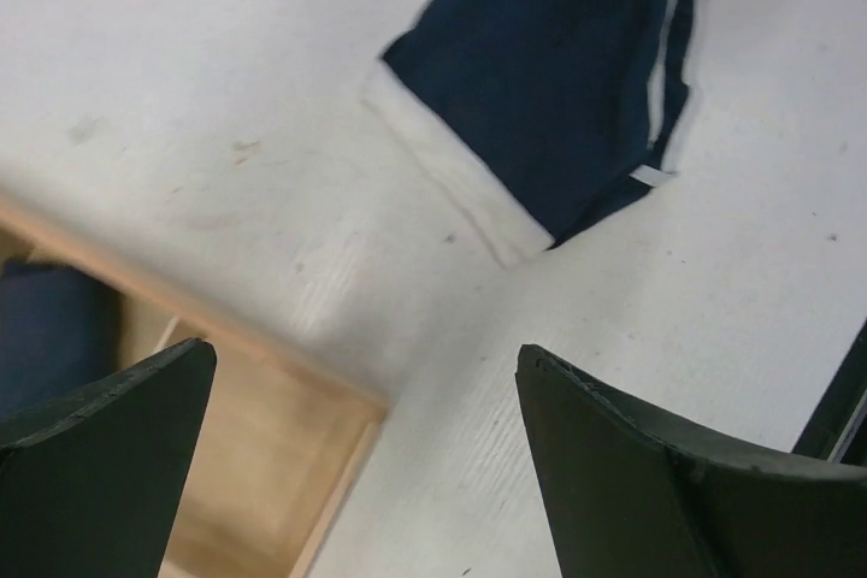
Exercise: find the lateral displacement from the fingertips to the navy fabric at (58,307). 0.154 m left
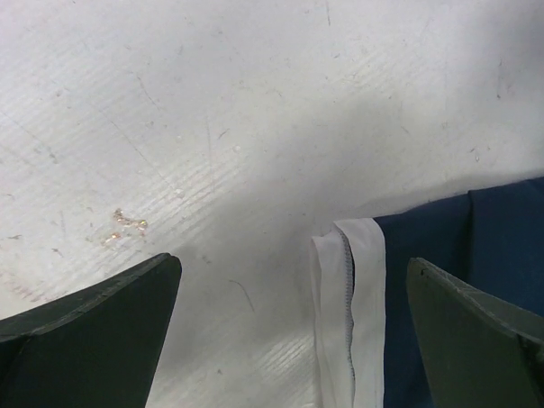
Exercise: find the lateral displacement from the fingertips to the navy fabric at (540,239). 0.129 m right
